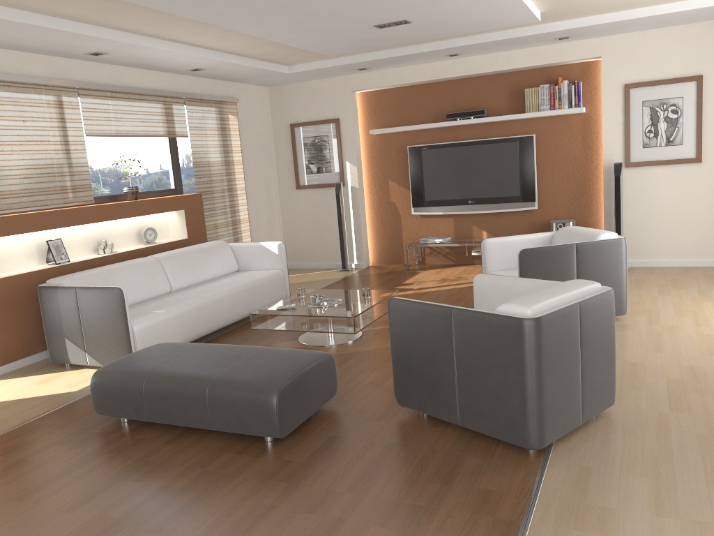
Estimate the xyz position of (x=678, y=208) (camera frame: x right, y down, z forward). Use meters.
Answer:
(3.45, -0.64, 6.65)

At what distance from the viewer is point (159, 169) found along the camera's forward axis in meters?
6.88

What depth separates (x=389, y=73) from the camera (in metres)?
7.70

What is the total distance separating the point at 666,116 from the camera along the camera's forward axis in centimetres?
653

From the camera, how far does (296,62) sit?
7.15 metres

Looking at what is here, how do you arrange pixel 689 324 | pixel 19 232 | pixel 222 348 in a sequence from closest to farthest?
pixel 222 348 → pixel 689 324 → pixel 19 232

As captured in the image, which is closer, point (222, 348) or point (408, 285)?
point (222, 348)

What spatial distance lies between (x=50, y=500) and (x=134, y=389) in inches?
29.4

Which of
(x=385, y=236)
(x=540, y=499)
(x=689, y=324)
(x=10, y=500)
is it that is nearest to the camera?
(x=540, y=499)

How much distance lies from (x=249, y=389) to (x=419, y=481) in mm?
968

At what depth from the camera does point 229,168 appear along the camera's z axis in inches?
300

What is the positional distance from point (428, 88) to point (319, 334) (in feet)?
13.2

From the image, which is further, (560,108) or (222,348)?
(560,108)

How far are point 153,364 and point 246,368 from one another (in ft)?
1.98

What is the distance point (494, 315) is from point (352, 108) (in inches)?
224

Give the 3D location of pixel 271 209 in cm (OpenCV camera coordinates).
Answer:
(-117, -80, 849)

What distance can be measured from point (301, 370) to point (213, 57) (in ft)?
13.1

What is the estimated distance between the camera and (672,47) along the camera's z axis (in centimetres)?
640

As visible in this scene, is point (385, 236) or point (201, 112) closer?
point (201, 112)

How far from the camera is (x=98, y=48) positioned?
17.1 feet

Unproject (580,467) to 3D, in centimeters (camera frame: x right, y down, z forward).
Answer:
(97, 87, 269)

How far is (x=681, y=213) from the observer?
6645 millimetres

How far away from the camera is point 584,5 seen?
17.9 feet
